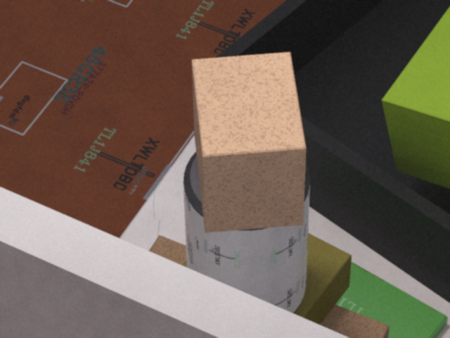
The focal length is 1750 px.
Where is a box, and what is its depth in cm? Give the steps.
Pixel: (249, 142)
Endpoints: (243, 56), (257, 228)
Size in the image = sqrt((257 - 243)^2 + (228 - 56)^2) = 173 px
Real size ≈ 9.8 cm
Depth = focal length * real size / size in the image = 1750 * 9.8 / 173 = 99.1 cm
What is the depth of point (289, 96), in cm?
96.7
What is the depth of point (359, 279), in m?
1.23
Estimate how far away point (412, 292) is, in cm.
123.3
